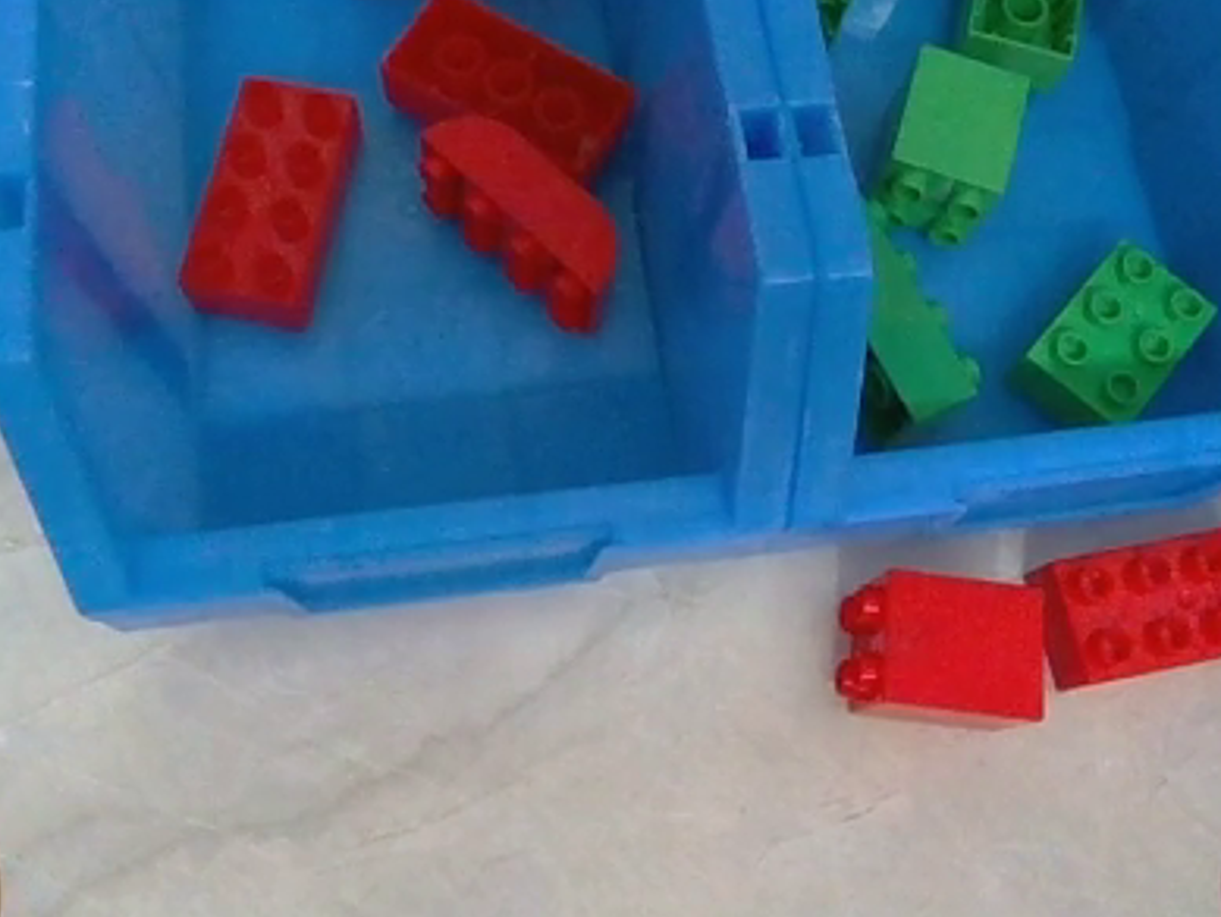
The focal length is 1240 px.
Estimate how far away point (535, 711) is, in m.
0.31
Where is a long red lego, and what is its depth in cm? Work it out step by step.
Position in the image: (466, 61)
Edges: (404, 36), (614, 150)
Span in the image = sqrt((614 - 404)^2 + (150 - 36)^2) = 239 px
Real span ≈ 6.7 cm
Distance from the camera = focal length * real span / span in the image = 1240 * 6.7 / 239 = 34.8 cm
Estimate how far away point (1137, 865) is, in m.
0.31
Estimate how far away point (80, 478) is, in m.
0.23
